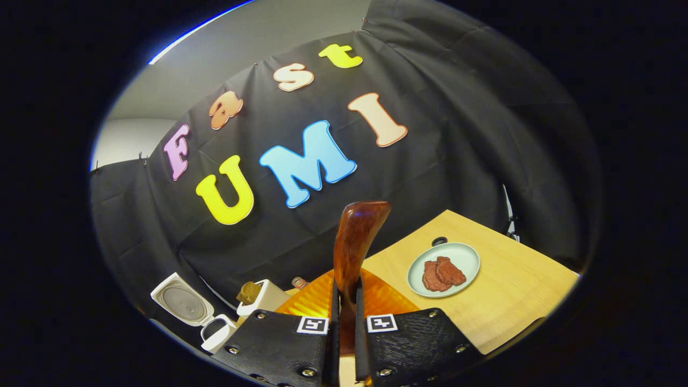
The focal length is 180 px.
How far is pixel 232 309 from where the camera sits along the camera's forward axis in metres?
0.72

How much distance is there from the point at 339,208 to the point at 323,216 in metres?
0.08

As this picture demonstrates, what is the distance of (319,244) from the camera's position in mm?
722

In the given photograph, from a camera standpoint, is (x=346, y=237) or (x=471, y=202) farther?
(x=471, y=202)

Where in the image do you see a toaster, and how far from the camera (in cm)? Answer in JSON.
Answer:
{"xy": [263, 295], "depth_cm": 43.5}

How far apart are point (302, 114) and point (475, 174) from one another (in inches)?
31.38

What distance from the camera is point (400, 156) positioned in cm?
67.5

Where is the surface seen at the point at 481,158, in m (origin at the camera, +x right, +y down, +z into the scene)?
(0.561, -0.176, 0.529)

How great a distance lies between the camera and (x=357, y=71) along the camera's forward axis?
63.4 cm

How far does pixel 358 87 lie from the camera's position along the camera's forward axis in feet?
2.12

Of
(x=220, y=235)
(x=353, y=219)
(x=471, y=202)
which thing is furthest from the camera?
(x=220, y=235)

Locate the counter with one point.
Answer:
[516,301]

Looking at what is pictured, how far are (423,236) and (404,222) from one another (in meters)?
0.14

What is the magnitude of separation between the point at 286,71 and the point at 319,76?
0.19 meters

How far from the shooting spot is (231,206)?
2.257 ft

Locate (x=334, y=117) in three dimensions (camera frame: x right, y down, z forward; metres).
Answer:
(-0.041, -0.377, 0.662)

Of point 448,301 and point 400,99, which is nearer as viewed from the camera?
point 448,301

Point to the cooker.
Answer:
(214, 330)

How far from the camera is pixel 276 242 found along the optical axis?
0.71 m

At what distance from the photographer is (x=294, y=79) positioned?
0.64 m

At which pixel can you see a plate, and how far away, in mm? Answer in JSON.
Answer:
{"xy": [444, 269], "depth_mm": 352}

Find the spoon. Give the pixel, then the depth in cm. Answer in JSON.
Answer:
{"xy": [355, 242], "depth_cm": 9.2}
